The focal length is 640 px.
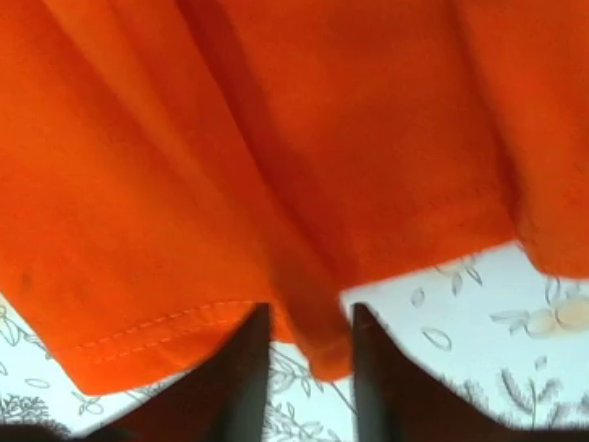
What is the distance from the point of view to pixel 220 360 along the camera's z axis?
103 mm

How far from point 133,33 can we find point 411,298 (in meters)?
0.099

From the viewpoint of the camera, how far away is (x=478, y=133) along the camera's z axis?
13.8 centimetres

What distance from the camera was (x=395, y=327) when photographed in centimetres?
18.1

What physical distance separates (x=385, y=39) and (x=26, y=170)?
0.085 metres

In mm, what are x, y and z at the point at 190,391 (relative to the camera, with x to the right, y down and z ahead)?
(-15, 24, 90)

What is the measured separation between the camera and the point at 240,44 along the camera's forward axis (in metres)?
0.129

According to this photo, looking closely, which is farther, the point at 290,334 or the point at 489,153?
the point at 290,334

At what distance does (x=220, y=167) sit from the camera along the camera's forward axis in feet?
0.459

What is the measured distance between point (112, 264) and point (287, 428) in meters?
0.090

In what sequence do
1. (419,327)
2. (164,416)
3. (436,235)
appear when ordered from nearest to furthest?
(164,416)
(436,235)
(419,327)

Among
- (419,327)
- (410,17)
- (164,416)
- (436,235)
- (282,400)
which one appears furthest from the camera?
(282,400)

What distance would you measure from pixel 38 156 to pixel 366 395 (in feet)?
0.291

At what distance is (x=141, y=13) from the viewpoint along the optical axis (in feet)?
0.400

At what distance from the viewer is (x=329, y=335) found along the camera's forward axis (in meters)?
0.158

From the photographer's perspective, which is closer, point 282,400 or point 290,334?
point 290,334

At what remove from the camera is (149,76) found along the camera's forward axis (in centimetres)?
12.8

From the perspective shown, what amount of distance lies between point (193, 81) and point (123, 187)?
0.103 ft

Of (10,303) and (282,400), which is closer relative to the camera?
(10,303)

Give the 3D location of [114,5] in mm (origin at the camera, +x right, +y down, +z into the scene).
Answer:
(-34, -40, 120)

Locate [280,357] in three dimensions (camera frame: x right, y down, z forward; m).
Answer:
(-0.004, 0.041, 0.191)

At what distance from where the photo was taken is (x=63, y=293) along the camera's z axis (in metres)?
0.165
